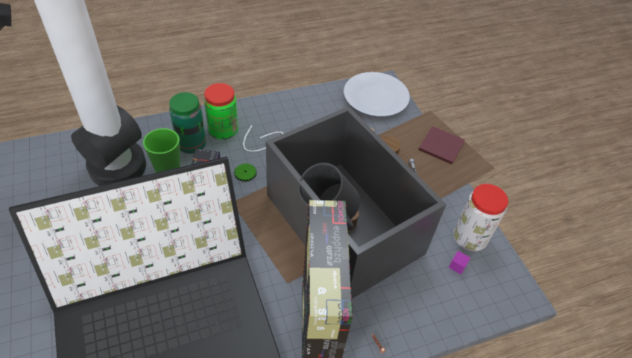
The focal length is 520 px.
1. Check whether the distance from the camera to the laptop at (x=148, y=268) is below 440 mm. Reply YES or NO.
NO
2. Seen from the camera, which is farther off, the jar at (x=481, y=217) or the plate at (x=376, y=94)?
plate
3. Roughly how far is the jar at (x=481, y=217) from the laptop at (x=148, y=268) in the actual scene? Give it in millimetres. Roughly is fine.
630
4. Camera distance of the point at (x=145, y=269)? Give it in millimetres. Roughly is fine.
963
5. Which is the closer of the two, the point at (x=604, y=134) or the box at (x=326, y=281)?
box at (x=326, y=281)
